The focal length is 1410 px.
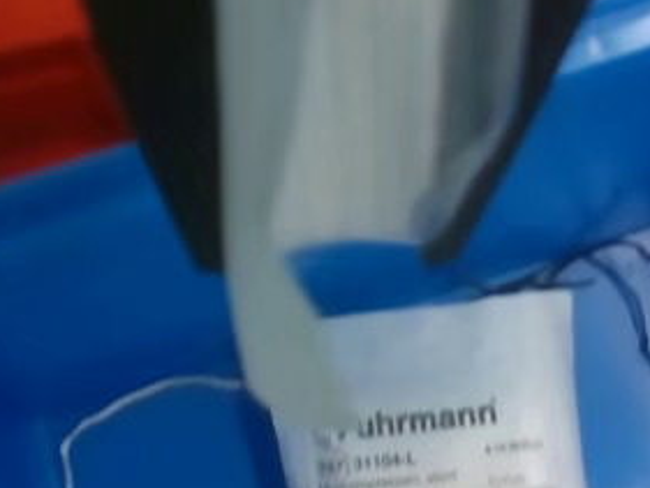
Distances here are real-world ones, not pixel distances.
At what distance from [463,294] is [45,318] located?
112mm

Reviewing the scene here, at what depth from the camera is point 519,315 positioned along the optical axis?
0.318 meters

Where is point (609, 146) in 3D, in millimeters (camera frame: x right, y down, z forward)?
(58, -20, 293)

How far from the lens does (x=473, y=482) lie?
0.311 m

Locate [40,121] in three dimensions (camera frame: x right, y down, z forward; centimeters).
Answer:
(-7.0, -3.0, 34.7)

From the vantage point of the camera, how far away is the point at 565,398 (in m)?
0.317

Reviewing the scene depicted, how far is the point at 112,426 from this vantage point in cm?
35.4

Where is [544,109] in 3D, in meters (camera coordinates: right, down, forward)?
(0.040, -0.025, 0.262)

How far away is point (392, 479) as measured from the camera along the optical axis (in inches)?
12.37

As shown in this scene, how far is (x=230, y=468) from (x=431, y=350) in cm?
6.4

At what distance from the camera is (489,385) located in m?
0.316

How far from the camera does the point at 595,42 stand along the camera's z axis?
0.249 m

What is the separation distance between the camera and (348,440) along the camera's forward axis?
1.042ft

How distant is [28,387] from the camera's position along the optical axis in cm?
33.2

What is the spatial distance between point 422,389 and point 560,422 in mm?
31

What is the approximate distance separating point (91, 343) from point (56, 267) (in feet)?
0.182
